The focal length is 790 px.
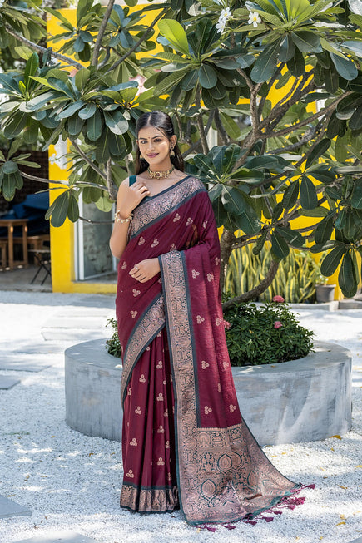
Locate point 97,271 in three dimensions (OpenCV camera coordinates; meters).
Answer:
(-1.29, 0.00, 12.25)

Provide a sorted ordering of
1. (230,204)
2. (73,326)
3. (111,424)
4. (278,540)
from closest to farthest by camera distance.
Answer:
(278,540) < (230,204) < (111,424) < (73,326)

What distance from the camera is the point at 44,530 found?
11.1 feet

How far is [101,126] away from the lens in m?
3.82

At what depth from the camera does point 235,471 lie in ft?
12.1

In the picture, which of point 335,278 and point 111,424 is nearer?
point 111,424

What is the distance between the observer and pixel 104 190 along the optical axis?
17.1 ft

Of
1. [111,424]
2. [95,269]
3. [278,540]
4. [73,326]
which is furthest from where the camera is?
[95,269]

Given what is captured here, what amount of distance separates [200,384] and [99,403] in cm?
129

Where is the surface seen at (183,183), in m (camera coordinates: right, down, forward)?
(0.01, -0.40, 3.60)

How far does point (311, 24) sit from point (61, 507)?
2431mm

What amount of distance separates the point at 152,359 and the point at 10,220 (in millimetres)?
10891

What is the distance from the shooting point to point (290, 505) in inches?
143

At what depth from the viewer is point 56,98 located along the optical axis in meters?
3.82

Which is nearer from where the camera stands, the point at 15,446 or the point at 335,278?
the point at 15,446

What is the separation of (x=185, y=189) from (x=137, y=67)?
1.94 meters

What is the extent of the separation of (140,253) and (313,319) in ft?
18.7

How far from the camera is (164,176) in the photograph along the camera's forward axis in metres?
3.63

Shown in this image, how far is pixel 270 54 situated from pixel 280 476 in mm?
1983

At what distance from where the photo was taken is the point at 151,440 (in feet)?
11.8

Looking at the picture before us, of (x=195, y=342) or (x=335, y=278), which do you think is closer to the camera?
(x=195, y=342)

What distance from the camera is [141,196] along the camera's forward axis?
3.54m

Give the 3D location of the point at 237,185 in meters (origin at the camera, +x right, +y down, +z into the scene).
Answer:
(0.29, -0.44, 4.09)
